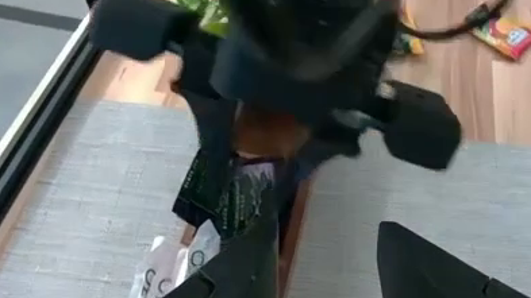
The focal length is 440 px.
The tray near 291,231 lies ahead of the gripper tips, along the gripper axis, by 8.5 inches.
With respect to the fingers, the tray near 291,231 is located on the left.
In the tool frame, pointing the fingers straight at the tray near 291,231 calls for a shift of 0.6 inches to the left and 4.4 inches down.
